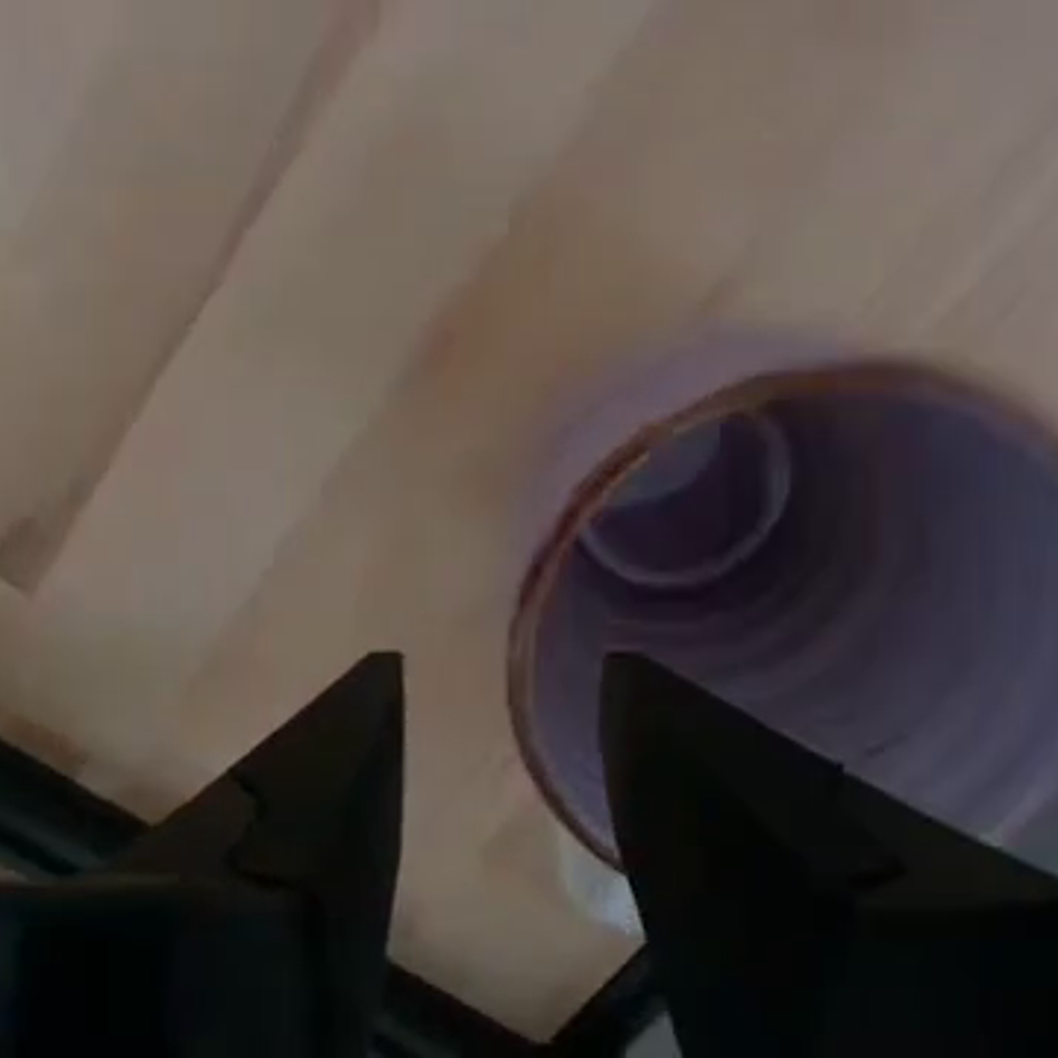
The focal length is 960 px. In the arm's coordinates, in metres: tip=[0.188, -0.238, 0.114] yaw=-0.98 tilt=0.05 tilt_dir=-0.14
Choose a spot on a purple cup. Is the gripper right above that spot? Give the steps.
Purple cup: at (821, 530)
Spot straight below the gripper: (446, 450)
Offset right in the picture ≈ 0.088 m
Offset up in the picture ≈ -0.017 m
Picture right, in the arm's axes = (cos(yaw), sin(yaw)) = (cos(-0.98), sin(-0.98)) = (0.557, -0.830)
Picture up, in the arm's axes = (-sin(yaw), cos(yaw)) = (0.830, 0.557)
Move = offset right · picture right + offset up · picture up = 0.088 · (0.557, -0.830) + (-0.017) · (0.830, 0.557) = (0.035, -0.083) m
New position = tip + move = (0.188, -0.238) + (0.035, -0.083) = (0.223, -0.321) m
Length of the move = √(0.035² + (-0.083)²) = 0.090 m
Lined up (within 0.02 m)? 0.090 ≥ 0.02, so no
